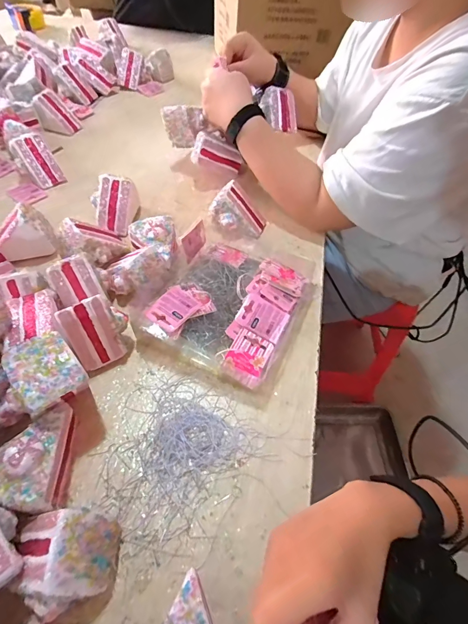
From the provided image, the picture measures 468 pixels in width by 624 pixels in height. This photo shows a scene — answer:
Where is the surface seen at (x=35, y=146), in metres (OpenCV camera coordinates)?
(-0.336, -0.280, 0.577)

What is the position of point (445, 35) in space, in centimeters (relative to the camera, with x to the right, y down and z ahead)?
(25.4, -33.1, 40.9)

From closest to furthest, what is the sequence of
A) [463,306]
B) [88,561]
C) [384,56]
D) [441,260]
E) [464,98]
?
1. [88,561]
2. [464,98]
3. [384,56]
4. [441,260]
5. [463,306]

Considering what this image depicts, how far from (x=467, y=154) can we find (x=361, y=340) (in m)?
0.764

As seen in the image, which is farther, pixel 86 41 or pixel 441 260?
pixel 86 41

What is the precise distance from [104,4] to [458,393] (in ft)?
6.306

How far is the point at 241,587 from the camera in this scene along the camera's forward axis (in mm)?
281

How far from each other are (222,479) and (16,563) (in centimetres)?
16.9

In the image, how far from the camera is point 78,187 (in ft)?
2.014

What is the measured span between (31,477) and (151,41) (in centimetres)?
134.9

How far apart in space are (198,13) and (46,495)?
1360mm

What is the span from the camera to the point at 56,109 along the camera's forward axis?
69.0 centimetres

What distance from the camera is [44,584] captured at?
22.9 centimetres

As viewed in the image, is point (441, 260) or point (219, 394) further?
point (441, 260)

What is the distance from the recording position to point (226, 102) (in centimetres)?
52.1

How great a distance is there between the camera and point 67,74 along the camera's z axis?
2.482 feet

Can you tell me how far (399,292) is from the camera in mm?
687

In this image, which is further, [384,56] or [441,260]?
[441,260]

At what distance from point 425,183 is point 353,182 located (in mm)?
91

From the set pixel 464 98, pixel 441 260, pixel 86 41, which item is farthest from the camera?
pixel 86 41

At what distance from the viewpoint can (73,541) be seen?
24.6 centimetres

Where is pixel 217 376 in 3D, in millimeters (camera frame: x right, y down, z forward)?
(-19, 75, 396)

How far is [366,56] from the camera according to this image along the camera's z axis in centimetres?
55.4
